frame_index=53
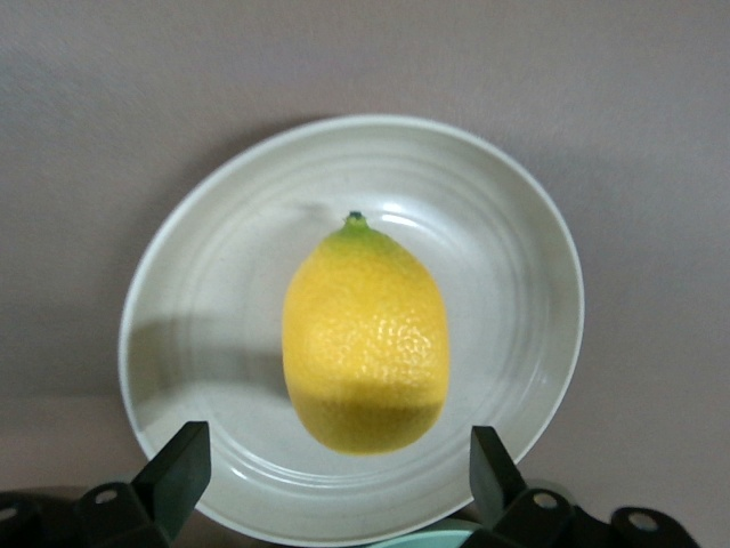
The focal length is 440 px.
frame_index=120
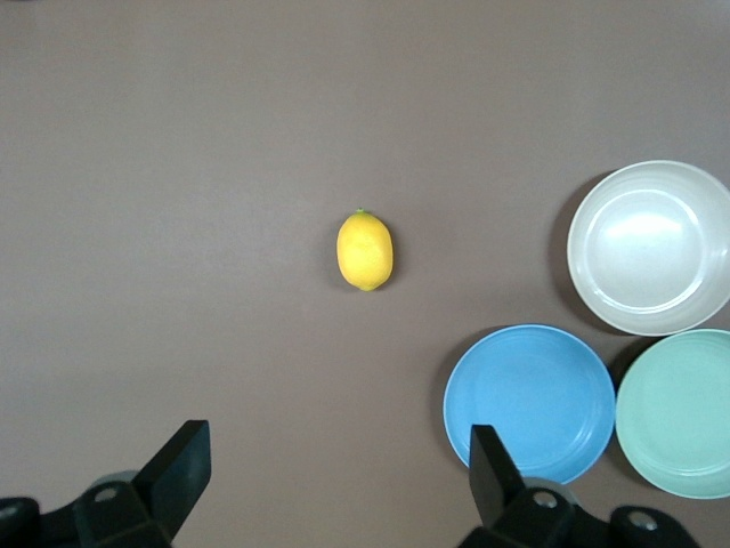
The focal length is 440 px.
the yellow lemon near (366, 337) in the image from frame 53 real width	5.9cm
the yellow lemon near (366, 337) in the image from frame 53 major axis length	8.3cm
